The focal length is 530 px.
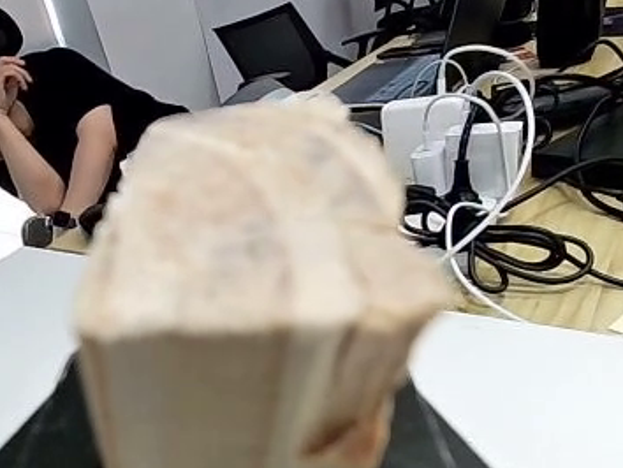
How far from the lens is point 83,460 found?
2.28 inches

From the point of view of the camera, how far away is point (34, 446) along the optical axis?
5.9 cm

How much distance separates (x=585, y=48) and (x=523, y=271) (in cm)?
64.0

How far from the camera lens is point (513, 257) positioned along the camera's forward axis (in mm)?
421

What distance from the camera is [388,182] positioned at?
0.225ft

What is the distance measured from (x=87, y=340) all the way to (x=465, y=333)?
33.4cm

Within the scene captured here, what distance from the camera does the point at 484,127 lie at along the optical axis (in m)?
0.485

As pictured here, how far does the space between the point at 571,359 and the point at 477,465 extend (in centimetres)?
28.7

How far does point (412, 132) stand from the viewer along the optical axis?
0.523 m

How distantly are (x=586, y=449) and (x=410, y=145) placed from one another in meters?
0.320

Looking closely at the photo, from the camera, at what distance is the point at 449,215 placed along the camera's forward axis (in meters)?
0.439

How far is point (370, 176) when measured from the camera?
67 millimetres

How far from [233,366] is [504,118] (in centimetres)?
48.0

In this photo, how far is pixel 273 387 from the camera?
0.052m

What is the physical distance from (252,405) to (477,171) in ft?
1.505

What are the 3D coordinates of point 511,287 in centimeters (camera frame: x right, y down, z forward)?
(13.9, 3.9, 39.9)

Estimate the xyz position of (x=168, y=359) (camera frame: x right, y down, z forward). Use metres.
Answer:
(-0.014, 0.012, 0.049)

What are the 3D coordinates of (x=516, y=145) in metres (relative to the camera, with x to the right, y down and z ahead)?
(0.165, -0.070, 0.478)
